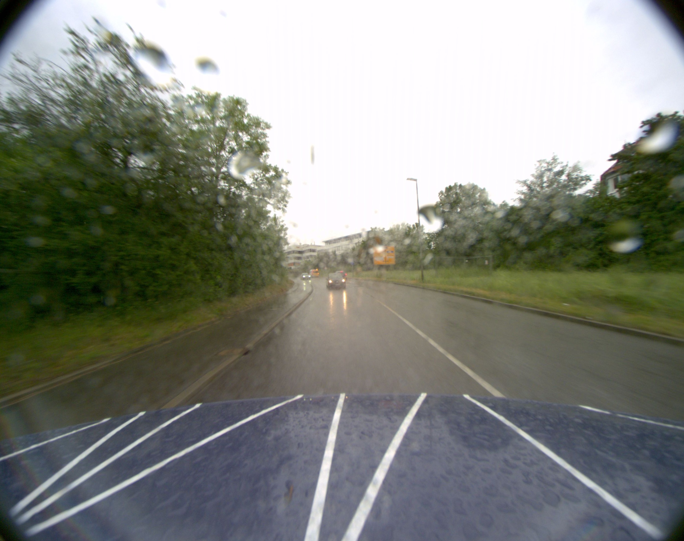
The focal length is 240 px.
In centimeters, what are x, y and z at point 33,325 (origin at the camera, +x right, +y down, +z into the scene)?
(-897, 152, 697)

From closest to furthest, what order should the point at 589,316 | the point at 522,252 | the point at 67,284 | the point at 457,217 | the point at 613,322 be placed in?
the point at 613,322 → the point at 589,316 → the point at 67,284 → the point at 522,252 → the point at 457,217

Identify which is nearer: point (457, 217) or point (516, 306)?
point (516, 306)

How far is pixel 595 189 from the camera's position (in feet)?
76.1

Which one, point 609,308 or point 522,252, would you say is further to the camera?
point 522,252

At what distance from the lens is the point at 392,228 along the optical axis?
6998 centimetres

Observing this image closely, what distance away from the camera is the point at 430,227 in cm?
4087

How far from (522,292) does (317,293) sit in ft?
46.2

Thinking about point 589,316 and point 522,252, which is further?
point 522,252

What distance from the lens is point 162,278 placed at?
25.5ft

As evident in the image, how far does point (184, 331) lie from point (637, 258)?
992 inches

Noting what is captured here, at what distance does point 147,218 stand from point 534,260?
27.4 metres

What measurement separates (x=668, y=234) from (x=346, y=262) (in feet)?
208

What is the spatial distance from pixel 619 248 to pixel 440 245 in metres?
23.5

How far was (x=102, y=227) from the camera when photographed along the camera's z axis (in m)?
7.57

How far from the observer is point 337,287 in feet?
73.5

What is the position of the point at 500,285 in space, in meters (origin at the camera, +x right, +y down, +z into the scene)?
(7.27, 0.57, 11.09)

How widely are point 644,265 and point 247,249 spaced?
24.2 meters

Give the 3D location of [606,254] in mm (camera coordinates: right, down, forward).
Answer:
(19129, -1378, 17470)

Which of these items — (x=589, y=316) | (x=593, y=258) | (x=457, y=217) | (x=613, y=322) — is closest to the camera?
(x=613, y=322)

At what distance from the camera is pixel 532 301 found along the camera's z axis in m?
8.41

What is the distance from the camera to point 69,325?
292 inches

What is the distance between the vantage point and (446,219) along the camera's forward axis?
3776cm
